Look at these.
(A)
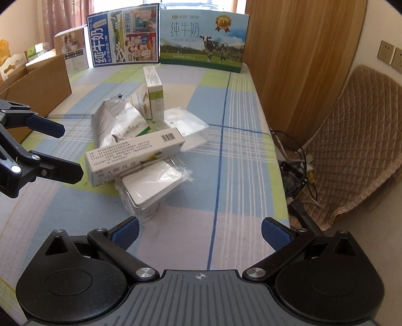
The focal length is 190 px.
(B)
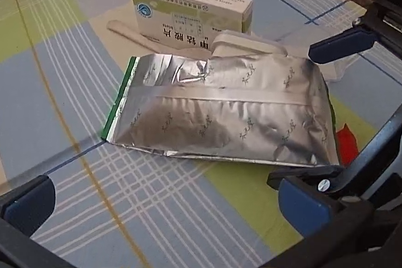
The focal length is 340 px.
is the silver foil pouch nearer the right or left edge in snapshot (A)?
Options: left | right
left
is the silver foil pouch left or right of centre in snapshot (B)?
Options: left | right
right
